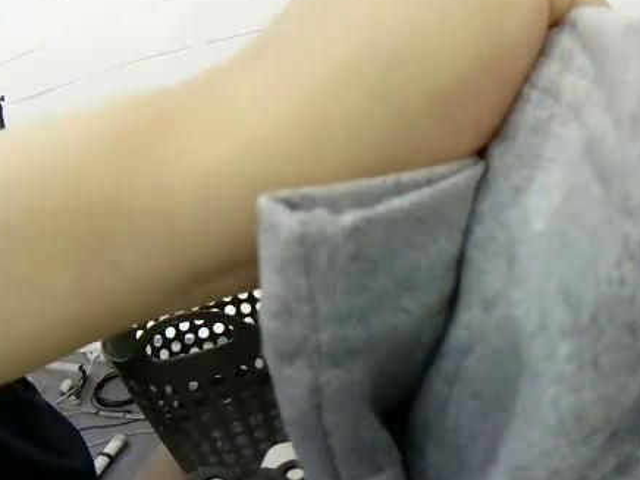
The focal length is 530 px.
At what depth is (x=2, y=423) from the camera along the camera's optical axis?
18.48 inches

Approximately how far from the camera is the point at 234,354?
1.532 ft

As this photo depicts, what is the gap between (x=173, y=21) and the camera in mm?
1733

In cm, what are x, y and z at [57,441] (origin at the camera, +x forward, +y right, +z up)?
(54.5, -31.3, -23.6)

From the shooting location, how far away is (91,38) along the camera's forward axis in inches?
72.43

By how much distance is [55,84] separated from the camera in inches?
76.91

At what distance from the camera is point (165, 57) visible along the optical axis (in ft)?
5.870

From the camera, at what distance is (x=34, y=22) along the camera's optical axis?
6.169ft

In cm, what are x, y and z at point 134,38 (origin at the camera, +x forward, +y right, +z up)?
(179.5, -70.0, 73.9)

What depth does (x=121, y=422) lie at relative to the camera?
206.0 centimetres

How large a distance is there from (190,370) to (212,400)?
42mm

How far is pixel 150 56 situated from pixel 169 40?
0.100 metres

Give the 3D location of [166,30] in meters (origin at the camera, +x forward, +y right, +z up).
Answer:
(1.753, -0.561, 0.748)

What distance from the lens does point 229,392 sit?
0.481 metres
